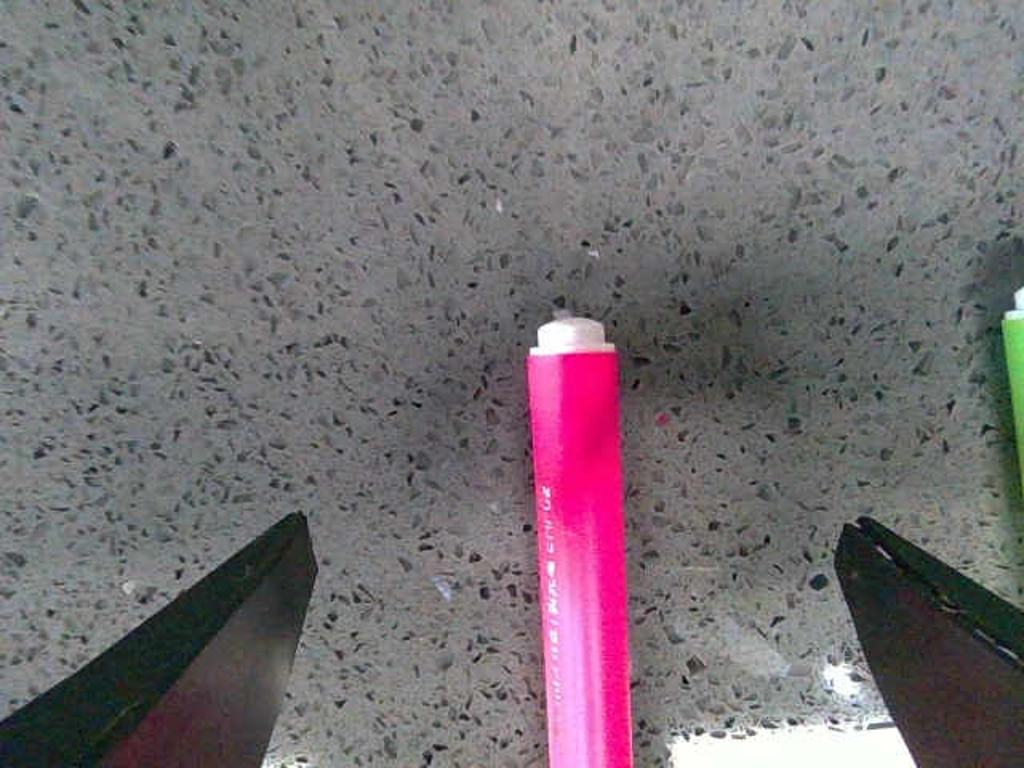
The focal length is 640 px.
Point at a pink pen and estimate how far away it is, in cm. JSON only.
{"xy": [573, 368], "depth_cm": 10.7}
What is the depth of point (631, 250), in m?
0.118
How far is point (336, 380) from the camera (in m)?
0.122
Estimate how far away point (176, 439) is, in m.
0.124
